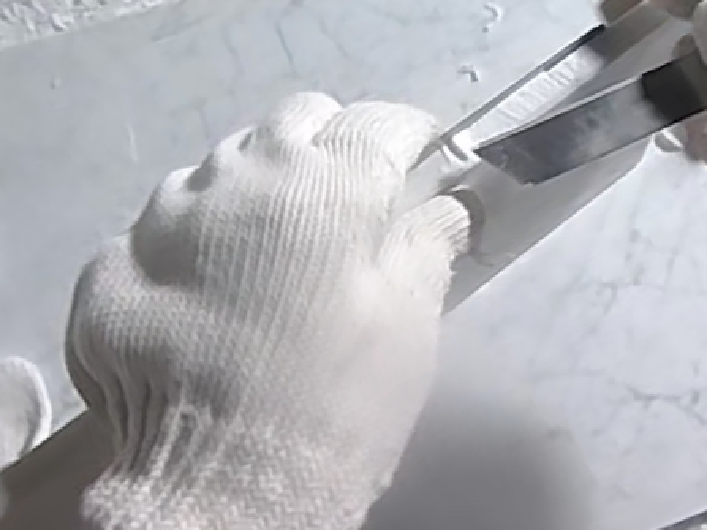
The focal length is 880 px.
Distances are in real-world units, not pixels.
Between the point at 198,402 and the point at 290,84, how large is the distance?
9.70 inches

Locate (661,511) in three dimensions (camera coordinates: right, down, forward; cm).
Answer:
(13.3, 10.5, 38.3)

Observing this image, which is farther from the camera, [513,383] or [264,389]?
[513,383]

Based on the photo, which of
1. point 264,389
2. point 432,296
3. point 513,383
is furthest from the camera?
point 513,383

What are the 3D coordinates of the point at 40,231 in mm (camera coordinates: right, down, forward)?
(-142, -17, 418)

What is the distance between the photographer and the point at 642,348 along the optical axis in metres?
0.396

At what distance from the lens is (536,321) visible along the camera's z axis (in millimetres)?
400

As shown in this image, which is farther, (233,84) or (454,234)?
(233,84)

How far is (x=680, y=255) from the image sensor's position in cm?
39.9

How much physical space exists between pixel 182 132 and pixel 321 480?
255 millimetres

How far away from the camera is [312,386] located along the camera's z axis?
203mm

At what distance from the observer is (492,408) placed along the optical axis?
0.400 metres

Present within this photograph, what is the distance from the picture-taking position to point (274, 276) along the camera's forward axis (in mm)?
202

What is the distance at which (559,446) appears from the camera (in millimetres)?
392

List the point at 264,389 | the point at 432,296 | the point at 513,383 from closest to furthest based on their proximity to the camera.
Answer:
the point at 264,389 → the point at 432,296 → the point at 513,383

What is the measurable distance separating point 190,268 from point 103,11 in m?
0.278

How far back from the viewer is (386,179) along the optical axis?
0.220m

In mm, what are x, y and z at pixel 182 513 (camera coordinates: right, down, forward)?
(-36, 53, 204)

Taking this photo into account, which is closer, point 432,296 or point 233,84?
point 432,296

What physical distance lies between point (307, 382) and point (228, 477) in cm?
2.6

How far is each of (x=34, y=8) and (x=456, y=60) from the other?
0.214 m

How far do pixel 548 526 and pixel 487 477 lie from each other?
0.106 ft

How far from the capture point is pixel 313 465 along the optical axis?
0.670 feet
